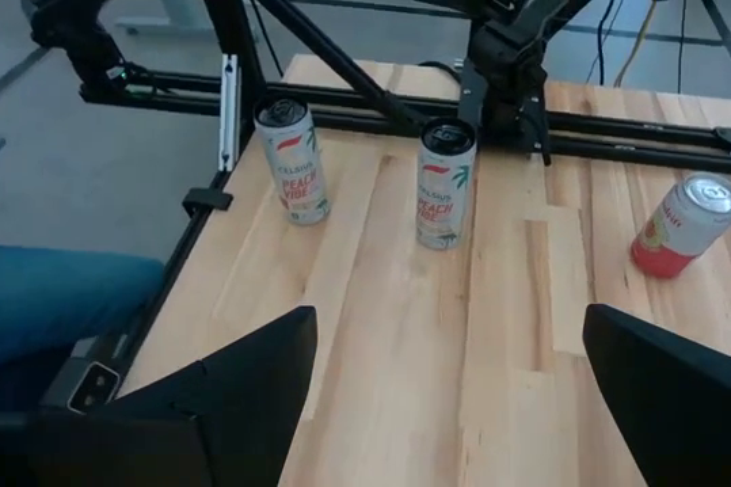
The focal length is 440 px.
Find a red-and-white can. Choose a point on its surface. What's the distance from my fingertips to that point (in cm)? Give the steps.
Where the fingertips would meet: at (456, 320), depth ≈ 10.9 cm
Red-and-white can: at (696, 210), depth ≈ 43.1 cm
Ahead = object depth - fingertip depth = 43.1 - 10.9 = 32.2 cm
Right of the fingertips ≈ 27.0 cm
Down from the fingertips ≈ -5.3 cm
Total distance = √(ahead² + right² + down²) = √(32.2² + 27.0² + (-5.3)²) = 42.4 cm
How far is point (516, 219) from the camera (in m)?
0.562
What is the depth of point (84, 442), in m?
0.041
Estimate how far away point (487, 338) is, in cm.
46.6
